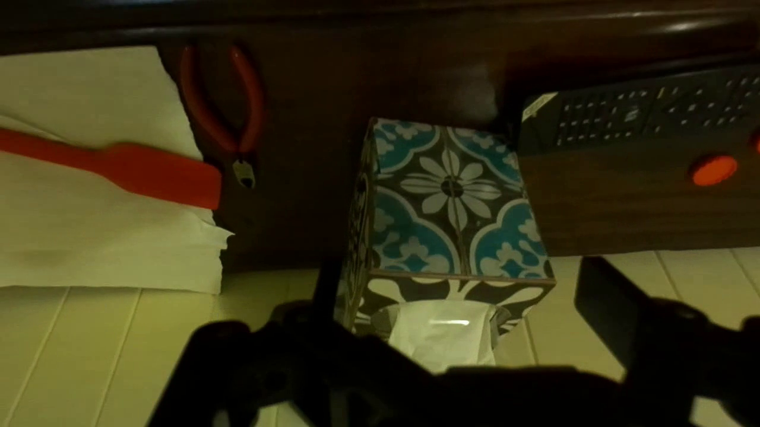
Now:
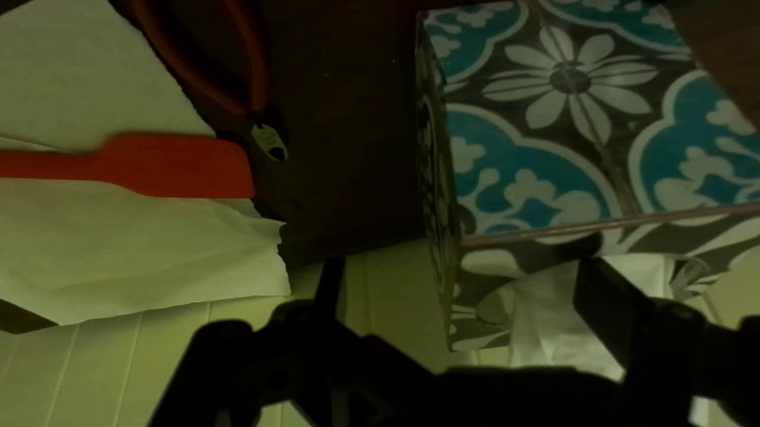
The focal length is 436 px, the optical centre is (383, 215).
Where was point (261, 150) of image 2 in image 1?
[235, 178]
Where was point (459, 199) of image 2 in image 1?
[374, 247]
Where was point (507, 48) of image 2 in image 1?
[421, 158]
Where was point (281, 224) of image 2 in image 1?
[230, 234]
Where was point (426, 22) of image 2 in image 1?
[375, 127]
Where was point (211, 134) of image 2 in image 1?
[200, 158]
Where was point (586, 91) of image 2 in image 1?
[459, 197]
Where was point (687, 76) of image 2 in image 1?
[516, 200]
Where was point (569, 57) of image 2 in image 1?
[455, 173]
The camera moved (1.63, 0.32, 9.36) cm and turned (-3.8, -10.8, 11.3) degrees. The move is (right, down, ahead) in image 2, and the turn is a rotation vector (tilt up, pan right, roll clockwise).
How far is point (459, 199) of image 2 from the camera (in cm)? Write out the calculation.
Same point in image 1: (374, 247)
Lens distortion: small
Corrected for the turn = (374, 247) rotated by (3.8, 10.8, -11.3) degrees = (460, 211)
Parallax in y = 211 - 199 = 12 px
Pixels from centre = 211 - 215 = -4 px
Depth = (focal length × move down - pixels from centre × move ahead) / parallax = (436 × 0.32 - (-4) × 9.36) / 12 = (139.52 - (-37.44)) / 12 = 176.96 / 12 = 14.7 cm
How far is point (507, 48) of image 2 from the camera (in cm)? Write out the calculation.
Same point in image 1: (421, 158)
Lens distortion: small
Corrected for the turn = (421, 158) rotated by (3.8, 10.8, -11.3) degrees = (491, 111)
Parallax in y = 111 - 48 = 63 px
Pixels from centre = 111 - 215 = -104 px
Depth = (focal length × move down - pixels from centre × move ahead) / parallax = (436 × 0.32 - (-104) × 9.36) / 63 = (139.52 - (-973.44)) / 63 = 1112.96 / 63 = 17.7 cm
